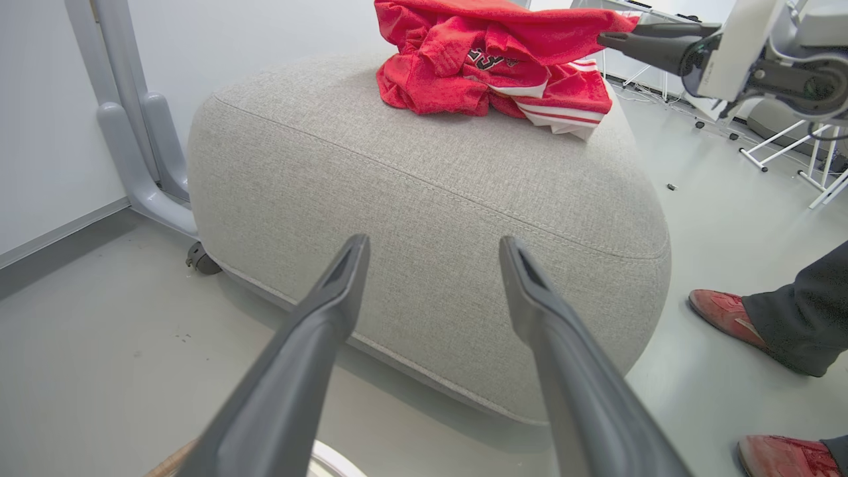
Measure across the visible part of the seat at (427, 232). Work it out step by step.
Physical size ≈ 50.5 cm
Edge pixels: (192, 196), (670, 270)
Size in the image = √((670 - 192)² + (270 - 196)²) = 484 px
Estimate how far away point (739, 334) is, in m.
0.638
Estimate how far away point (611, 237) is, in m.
0.268
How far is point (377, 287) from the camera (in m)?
0.317
